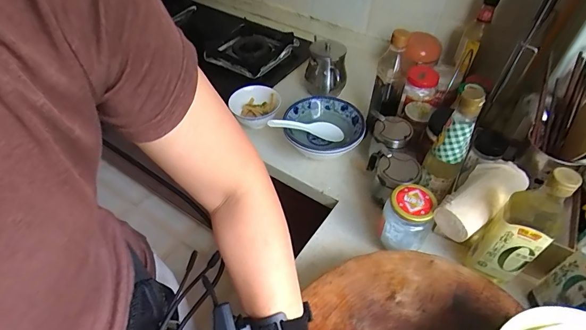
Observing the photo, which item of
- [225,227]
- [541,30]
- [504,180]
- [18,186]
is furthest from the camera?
[541,30]

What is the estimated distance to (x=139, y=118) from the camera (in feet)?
0.820

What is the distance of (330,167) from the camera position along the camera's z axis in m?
0.763

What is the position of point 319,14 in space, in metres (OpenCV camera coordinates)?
(0.085, -0.479, 1.129)

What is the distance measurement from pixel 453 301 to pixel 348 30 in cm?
85.4

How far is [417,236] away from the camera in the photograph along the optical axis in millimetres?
581

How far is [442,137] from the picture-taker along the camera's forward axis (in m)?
0.580

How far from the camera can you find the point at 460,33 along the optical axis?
0.890m

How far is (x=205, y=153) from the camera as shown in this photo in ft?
0.986

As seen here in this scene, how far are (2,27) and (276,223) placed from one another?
0.866 ft

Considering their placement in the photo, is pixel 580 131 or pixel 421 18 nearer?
pixel 580 131

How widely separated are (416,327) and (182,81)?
418mm

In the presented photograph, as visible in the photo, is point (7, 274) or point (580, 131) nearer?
point (7, 274)

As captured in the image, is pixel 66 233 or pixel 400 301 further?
pixel 400 301

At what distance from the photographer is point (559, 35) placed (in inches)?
33.85

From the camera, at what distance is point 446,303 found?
0.486m

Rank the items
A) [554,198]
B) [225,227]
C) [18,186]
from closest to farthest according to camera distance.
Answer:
[18,186] < [225,227] < [554,198]

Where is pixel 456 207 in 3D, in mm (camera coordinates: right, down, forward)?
(242, 62, 525)

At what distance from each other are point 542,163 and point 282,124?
0.471m

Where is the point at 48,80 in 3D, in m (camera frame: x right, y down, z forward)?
(-0.129, -0.045, 0.188)

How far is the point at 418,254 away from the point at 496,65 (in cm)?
85.3

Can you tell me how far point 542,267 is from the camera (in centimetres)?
59.7

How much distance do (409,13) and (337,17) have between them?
22.4cm
